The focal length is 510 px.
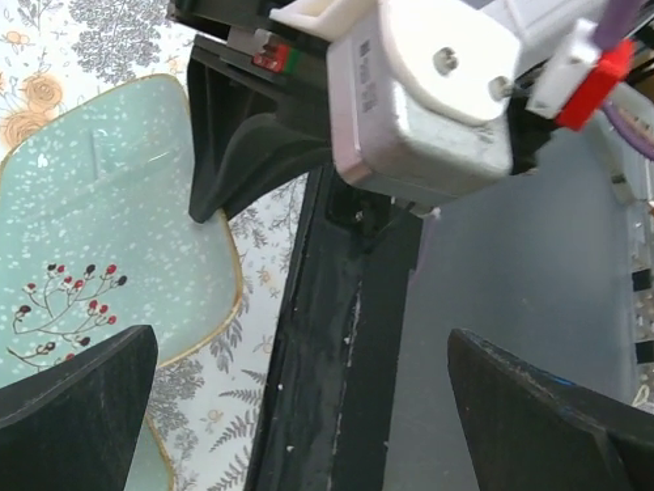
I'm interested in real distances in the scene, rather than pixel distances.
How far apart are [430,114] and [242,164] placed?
0.12m

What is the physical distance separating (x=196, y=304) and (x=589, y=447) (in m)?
0.19

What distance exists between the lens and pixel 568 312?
25.84 inches

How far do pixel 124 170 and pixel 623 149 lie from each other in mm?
797

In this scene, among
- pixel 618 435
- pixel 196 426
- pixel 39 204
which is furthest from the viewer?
pixel 196 426

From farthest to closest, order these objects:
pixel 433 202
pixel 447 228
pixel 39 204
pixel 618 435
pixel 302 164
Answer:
pixel 447 228, pixel 39 204, pixel 302 164, pixel 433 202, pixel 618 435

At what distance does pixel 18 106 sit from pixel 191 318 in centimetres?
28.4

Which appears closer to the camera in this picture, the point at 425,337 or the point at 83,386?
the point at 83,386

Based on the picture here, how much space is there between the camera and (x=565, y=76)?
0.13 meters

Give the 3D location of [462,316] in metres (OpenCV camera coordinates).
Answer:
(0.147, 0.077, 0.562)

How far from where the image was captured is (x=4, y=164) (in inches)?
12.48

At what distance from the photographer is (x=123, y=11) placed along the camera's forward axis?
47.5 centimetres

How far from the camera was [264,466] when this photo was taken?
404 millimetres

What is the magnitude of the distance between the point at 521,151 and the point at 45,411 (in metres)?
0.13

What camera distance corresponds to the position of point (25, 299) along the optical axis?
0.26m

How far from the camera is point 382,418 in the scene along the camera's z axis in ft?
1.55

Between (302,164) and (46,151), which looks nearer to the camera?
(302,164)

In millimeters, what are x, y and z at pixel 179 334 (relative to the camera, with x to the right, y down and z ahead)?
(-68, 41, 232)

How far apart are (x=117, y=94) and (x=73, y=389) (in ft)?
0.89

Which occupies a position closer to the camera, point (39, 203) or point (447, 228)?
point (39, 203)

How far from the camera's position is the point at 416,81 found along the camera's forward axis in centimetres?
11.4

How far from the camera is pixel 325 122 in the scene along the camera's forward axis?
6.54 inches

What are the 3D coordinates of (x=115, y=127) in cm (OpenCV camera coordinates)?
(-13.0, -7.2, 31.4)
